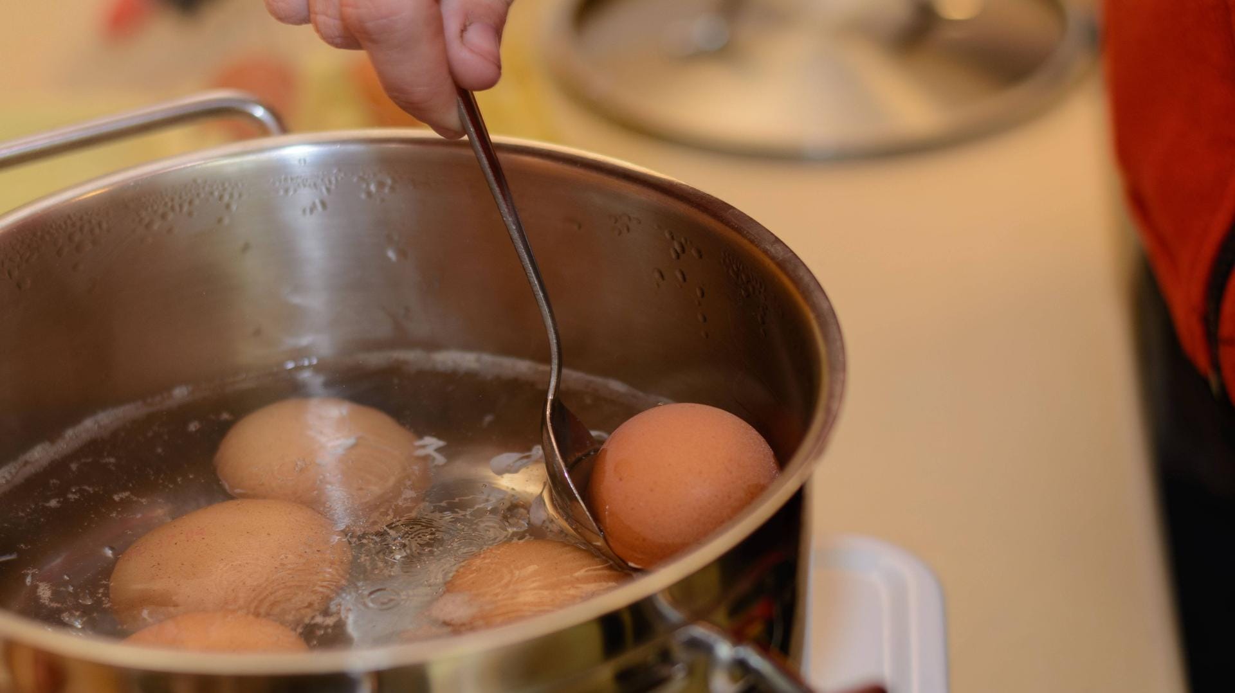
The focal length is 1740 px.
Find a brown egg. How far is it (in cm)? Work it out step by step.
Location: (233, 565)
Edges: (112, 580), (350, 550)
Size in the image = √((350 - 112)² + (580 - 550)²) = 240 px
Real size ≈ 5.9 cm
Distance = focal length · real size / size in the image = 1740 · 5.9 / 240 = 42.8 cm
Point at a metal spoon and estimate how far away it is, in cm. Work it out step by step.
Location: (555, 419)
Edges: (469, 93), (614, 564)
Size in the image = √((614 - 469)² + (564 - 93)²) = 493 px
Real size ≈ 12.9 cm
Distance = focal length · real size / size in the image = 1740 · 12.9 / 493 = 45.5 cm
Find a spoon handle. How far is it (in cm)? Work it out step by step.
Location: (510, 222)
Edges: (463, 89), (555, 398)
Size in the image = √((555 - 463)² + (398 - 89)²) = 322 px
Real size ≈ 8.2 cm
Distance = focal length · real size / size in the image = 1740 · 8.2 / 322 = 44.3 cm
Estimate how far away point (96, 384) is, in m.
0.494
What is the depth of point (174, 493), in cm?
47.7
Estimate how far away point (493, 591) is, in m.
0.418
